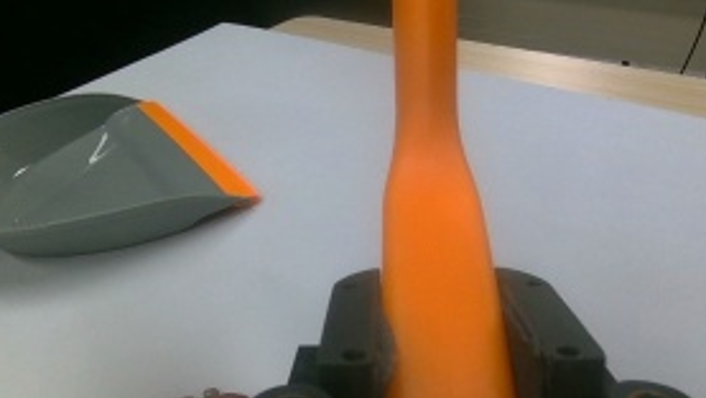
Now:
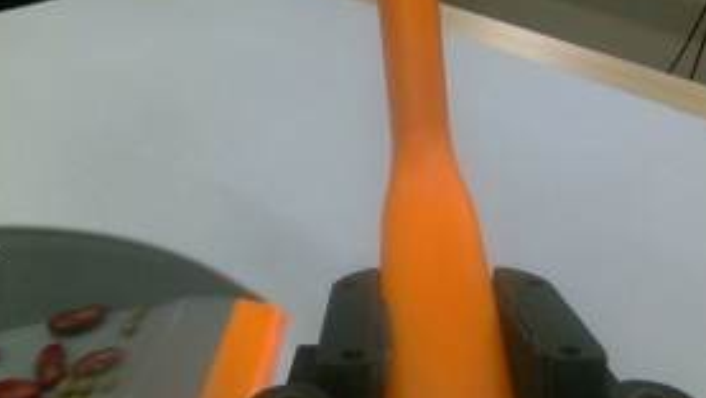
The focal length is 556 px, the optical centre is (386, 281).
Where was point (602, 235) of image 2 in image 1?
[516, 216]
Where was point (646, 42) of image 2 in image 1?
[662, 29]
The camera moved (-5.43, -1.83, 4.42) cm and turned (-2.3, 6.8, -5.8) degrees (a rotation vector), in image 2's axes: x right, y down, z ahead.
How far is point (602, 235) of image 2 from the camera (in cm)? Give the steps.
Match in image 1: (516, 216)
Lens distortion: small
With the camera's turn undone = (516, 216) rotated by (2.3, -6.8, 5.8) degrees = (455, 205)
Disparity in x = 455 − 602 = -147 px
Pixels from centre = 455 − 386 = 69 px
Depth = (focal length × move right − pixels from centre × move ahead) ÷ disparity = (556 × (-5.43) − 69 × 4.42) ÷ (-147) = (-3019.08 − 304.98) ÷ (-147) = -3324.06 ÷ (-147) = 22.6 cm
